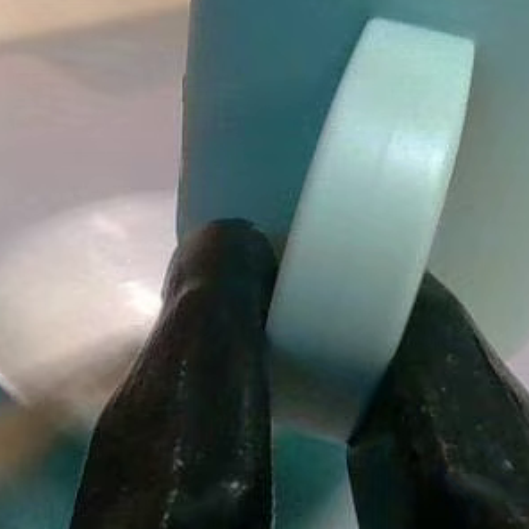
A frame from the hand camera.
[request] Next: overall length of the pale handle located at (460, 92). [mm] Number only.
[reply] 44
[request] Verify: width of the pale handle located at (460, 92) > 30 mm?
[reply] No.
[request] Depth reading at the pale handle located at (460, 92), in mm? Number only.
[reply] 74
